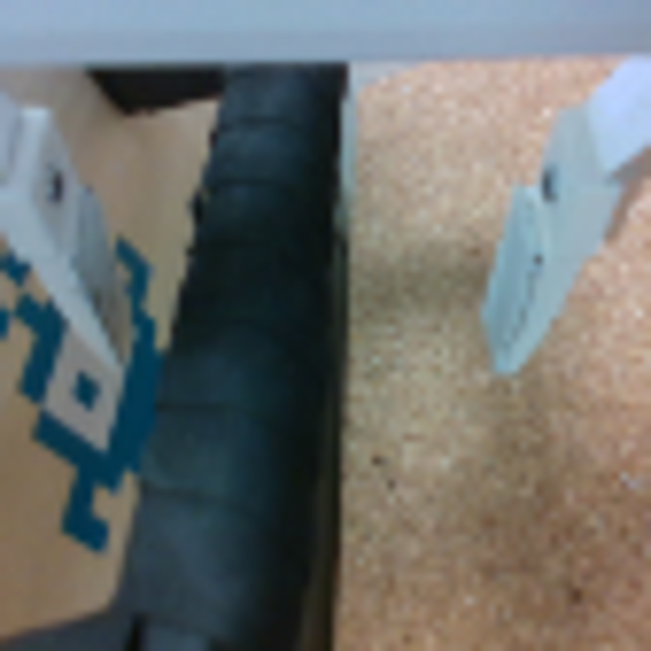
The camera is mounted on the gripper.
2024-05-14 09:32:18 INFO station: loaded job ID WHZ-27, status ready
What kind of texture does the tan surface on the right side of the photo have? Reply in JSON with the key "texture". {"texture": "speckled"}
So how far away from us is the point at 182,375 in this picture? 14.7 cm.
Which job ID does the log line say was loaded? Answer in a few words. Job ID WHZ-27
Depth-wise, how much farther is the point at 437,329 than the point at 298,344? 17.4 cm.
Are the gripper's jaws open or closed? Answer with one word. Open
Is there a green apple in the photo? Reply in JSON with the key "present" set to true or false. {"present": false}
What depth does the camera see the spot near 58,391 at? 20.9 cm.
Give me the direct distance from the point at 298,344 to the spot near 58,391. 8.7 cm.
